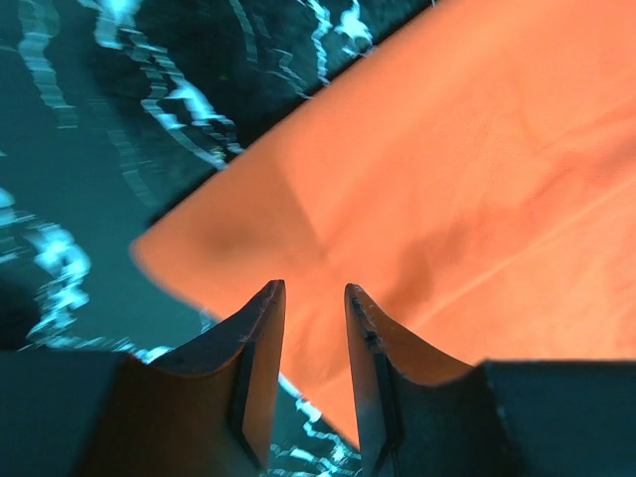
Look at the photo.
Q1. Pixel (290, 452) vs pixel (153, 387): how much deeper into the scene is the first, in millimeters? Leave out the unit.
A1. 213

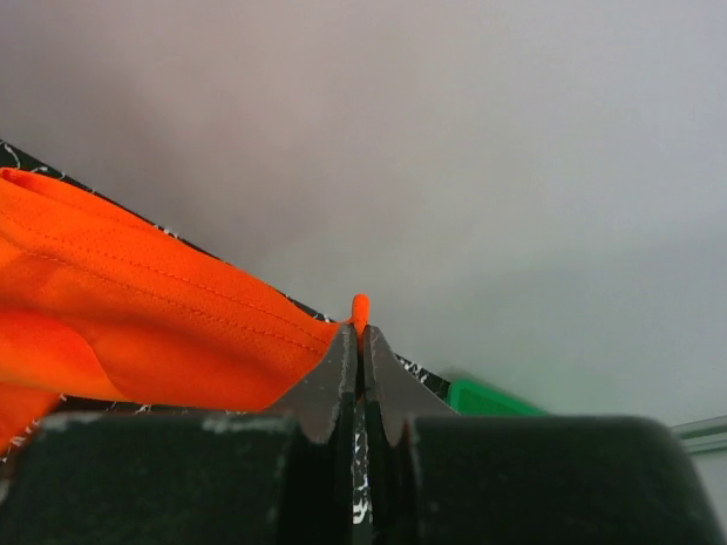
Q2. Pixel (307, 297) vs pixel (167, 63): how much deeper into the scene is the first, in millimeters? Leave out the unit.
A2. 218

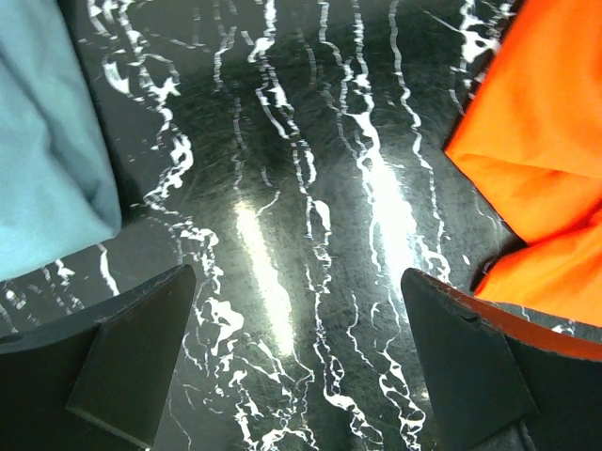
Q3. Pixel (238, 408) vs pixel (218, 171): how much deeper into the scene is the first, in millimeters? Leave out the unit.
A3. 58

